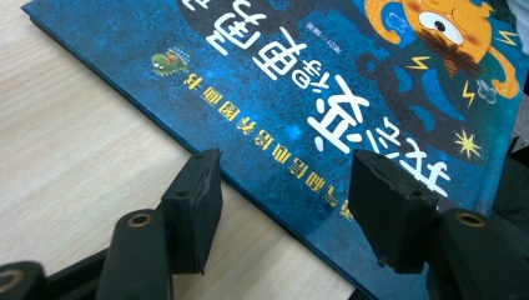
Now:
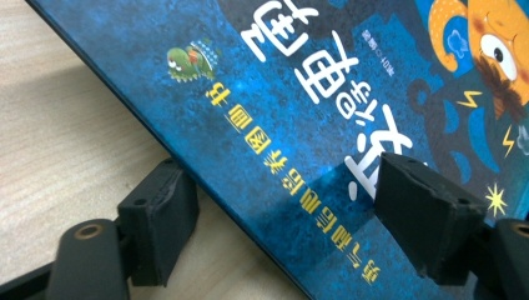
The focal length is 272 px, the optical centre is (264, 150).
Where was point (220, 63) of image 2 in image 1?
moved
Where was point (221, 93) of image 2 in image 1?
moved
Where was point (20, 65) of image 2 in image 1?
out of view
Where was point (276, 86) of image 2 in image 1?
moved
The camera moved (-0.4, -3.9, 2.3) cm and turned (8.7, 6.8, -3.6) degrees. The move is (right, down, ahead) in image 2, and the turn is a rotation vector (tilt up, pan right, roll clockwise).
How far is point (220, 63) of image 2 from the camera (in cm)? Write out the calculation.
In image 1: it moved, so can't triangulate
Depth by eye ≈ 8.2 cm
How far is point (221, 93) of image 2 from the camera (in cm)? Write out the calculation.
In image 1: it moved, so can't triangulate
Depth by eye ≈ 8.1 cm
